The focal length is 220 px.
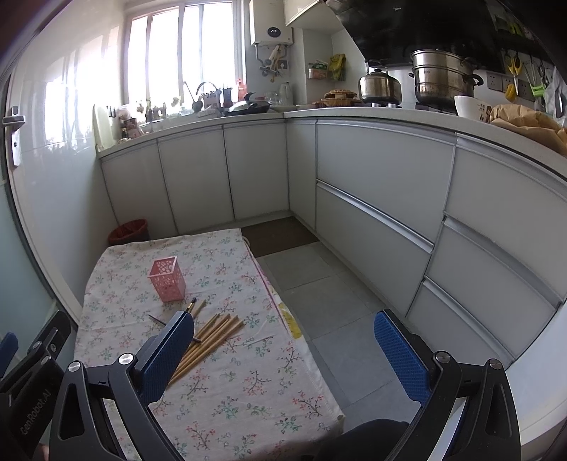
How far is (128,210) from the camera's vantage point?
1094 millimetres

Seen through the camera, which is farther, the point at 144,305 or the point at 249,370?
the point at 144,305

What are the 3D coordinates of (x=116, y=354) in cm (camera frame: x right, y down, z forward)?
(-40.8, 25.4, 36.7)

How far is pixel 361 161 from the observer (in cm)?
72.8

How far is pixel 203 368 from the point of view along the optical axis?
0.37m

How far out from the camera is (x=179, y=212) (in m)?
1.25

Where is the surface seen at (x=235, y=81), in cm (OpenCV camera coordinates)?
(-41.1, -141.1, 140.6)

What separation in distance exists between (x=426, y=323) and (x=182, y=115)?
2005mm

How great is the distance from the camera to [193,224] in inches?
52.57

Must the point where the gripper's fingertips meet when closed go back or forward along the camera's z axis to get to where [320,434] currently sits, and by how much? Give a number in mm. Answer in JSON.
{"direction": "forward", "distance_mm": 125}

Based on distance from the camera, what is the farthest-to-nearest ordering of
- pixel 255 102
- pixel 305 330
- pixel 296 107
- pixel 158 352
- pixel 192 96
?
pixel 192 96 > pixel 296 107 > pixel 255 102 > pixel 305 330 > pixel 158 352

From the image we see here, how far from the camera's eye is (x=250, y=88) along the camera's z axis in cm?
143.2

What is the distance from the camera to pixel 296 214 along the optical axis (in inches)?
58.16

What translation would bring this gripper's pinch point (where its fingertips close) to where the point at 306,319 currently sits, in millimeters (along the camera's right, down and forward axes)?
(85, 247, 721)

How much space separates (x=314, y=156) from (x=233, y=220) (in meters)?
0.70

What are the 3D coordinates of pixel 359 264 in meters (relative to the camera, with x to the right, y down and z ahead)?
(0.334, 0.065, 0.936)

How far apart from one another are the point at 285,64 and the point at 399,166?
1.60m

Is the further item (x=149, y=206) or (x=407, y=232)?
(x=149, y=206)

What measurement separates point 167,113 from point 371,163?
5.330ft

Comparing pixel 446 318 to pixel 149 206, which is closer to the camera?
pixel 446 318

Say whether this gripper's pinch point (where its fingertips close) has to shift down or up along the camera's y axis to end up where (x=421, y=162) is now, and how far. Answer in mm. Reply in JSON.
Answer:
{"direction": "up", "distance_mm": 276}

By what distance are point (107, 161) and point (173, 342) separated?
138.8 cm

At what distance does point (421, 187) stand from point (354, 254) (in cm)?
48.9

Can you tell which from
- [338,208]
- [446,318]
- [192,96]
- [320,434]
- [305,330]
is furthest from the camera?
[192,96]

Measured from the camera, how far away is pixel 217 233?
0.83 meters

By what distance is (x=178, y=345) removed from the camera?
86 mm

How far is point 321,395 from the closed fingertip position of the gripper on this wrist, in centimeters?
29.4
